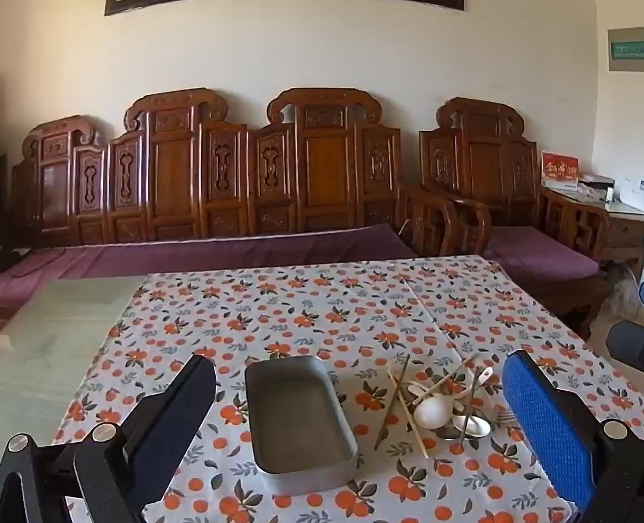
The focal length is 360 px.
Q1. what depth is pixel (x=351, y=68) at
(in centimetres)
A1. 150.6

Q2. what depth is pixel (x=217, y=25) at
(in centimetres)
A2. 135.9

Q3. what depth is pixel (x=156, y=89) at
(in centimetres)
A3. 143.9

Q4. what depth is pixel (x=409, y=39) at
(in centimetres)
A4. 146.3

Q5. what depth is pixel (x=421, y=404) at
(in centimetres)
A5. 48.5

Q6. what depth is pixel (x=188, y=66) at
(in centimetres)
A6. 142.2

